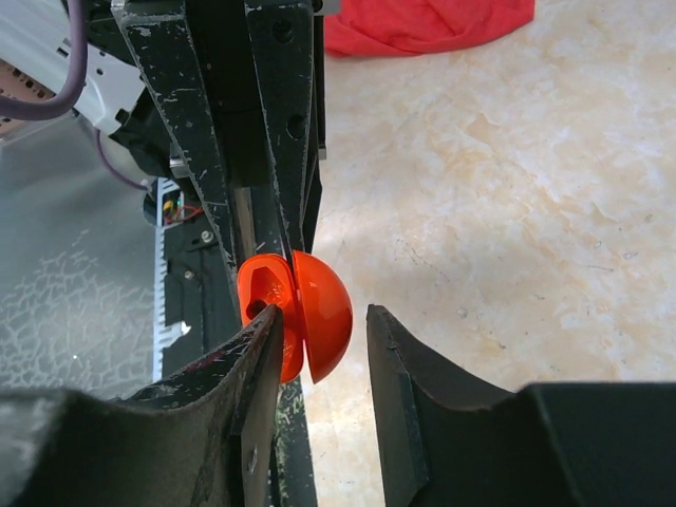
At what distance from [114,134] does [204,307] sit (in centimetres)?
19.9

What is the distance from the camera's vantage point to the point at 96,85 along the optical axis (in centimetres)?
37.2

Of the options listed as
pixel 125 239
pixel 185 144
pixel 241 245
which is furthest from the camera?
pixel 125 239

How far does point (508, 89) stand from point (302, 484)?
0.447 metres

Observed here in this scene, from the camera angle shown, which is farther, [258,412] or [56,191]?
[56,191]

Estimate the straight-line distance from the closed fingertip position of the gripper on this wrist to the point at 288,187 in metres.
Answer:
0.051

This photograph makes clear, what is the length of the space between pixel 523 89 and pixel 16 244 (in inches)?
28.60

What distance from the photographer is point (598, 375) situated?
0.320m

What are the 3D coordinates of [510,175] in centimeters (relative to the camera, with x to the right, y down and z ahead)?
(17.0, -8.0, 40.6)

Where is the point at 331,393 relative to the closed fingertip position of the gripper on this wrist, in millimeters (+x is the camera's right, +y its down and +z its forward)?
(-3, 107, 235)

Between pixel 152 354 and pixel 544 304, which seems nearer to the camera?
pixel 544 304

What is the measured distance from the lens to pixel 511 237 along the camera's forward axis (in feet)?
1.259

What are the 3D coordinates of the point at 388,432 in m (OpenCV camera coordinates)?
(0.012, 0.042, 0.099)

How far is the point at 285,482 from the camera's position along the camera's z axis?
1.219 ft

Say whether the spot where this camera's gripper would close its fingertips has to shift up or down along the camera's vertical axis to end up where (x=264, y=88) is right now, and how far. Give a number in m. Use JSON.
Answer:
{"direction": "up", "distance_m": 0.080}

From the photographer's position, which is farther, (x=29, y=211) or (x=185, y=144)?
(x=29, y=211)

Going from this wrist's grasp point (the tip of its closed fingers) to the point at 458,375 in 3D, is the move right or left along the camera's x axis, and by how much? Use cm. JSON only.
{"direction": "right", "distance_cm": 2.8}

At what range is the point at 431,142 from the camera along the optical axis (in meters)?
0.452

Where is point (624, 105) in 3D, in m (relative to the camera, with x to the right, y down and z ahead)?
(0.277, -0.147, 0.395)

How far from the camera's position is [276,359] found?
0.126 m

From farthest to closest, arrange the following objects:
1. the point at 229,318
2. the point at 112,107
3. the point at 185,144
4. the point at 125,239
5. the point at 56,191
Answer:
the point at 56,191, the point at 125,239, the point at 229,318, the point at 112,107, the point at 185,144

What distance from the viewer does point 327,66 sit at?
0.551 meters

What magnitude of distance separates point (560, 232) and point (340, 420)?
0.854 feet

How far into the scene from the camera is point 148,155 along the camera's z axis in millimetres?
426

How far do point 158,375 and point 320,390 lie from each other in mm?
187

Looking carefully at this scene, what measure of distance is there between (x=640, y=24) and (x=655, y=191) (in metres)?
0.197

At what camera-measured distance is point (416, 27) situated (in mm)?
493
